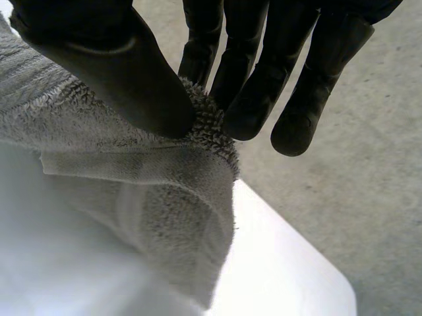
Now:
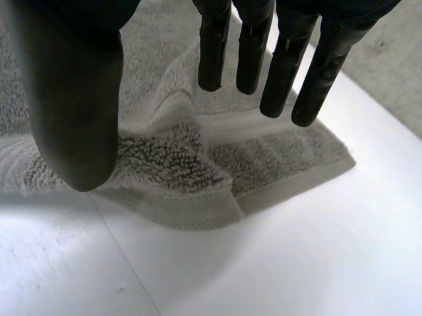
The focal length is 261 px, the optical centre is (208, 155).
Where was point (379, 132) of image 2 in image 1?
[241, 207]
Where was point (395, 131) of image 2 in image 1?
[254, 204]
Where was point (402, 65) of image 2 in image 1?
[254, 158]
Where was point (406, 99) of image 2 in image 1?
[259, 180]
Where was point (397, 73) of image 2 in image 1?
[252, 163]
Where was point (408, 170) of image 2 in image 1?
[258, 234]
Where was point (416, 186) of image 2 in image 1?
[262, 246]
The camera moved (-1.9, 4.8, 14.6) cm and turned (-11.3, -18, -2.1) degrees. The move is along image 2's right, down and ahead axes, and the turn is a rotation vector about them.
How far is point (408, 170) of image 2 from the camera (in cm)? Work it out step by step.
In image 1: (258, 234)
Lens distortion: small
With the camera's turn undone = (258, 234) rotated by (11.3, 18, 2.1) degrees = (345, 189)
Shift in x = 345 - 408 = -63 px
Pixels from centre = 345 - 208 = 137 px
Depth = (focal length × move right - pixels from centre × move ahead) / shift = (261 × (-1.9) - 137 × 14.6) / (-63) = (-495.9 - 2000.2) / (-63) = -2496.1 / (-63) = 39.6 cm
